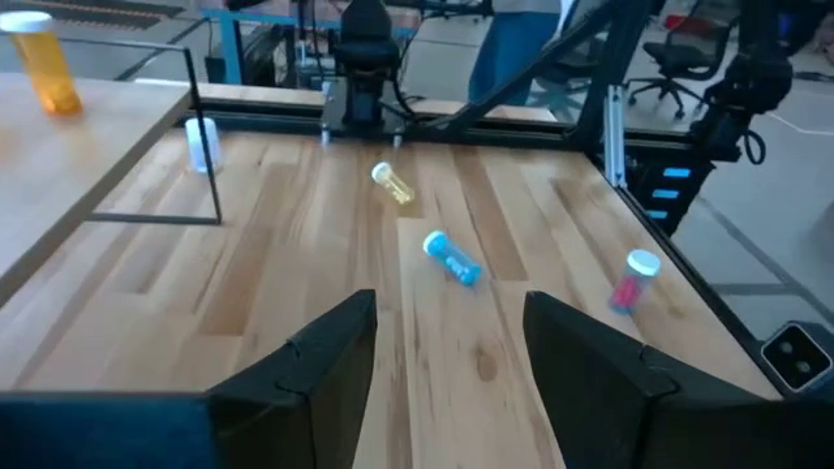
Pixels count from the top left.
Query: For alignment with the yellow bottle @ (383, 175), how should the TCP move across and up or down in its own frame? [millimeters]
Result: left by 57, down by 52
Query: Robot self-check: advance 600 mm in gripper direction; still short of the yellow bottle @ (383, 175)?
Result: no
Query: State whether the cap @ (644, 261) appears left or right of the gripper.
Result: right
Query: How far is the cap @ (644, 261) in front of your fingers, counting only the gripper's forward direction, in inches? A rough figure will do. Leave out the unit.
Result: 10
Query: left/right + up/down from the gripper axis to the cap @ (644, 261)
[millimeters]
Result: right by 192, down by 94
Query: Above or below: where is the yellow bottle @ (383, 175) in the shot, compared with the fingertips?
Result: above
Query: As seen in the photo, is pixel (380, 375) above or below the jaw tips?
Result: below
